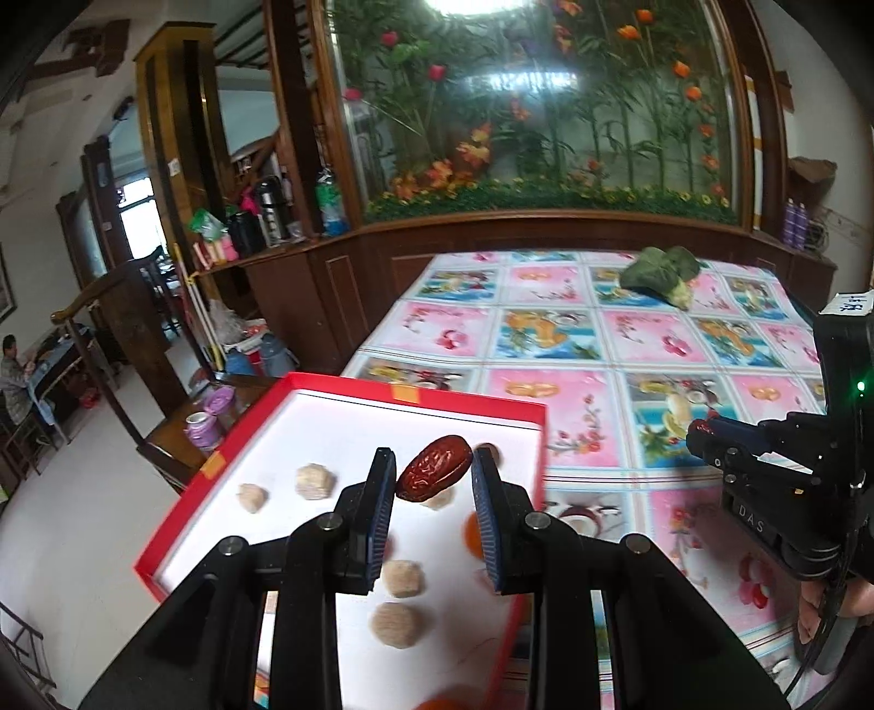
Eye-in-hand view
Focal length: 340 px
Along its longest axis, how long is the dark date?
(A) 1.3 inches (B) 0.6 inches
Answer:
(A) 1.3 inches
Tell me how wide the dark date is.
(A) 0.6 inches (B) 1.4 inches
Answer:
(A) 0.6 inches
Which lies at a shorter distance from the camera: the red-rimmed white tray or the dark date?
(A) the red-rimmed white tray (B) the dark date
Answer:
(B) the dark date
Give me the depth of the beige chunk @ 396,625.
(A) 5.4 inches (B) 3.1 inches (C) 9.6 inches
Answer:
(A) 5.4 inches
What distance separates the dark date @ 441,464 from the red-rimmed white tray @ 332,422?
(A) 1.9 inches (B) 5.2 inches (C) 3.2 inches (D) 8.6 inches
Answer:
(D) 8.6 inches
